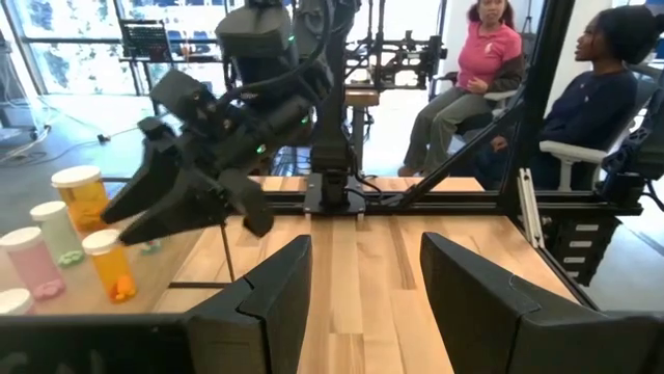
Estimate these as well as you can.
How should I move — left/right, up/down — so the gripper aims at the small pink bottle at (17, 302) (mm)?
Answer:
209 mm to the left, then 82 mm down
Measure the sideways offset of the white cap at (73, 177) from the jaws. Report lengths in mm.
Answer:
300 mm to the left
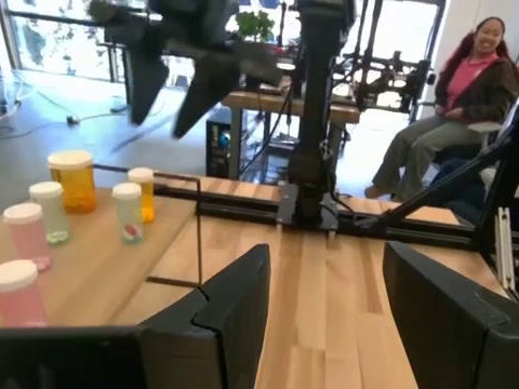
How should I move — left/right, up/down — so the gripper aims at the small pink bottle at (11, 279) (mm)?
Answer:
196 mm to the left, then 72 mm down
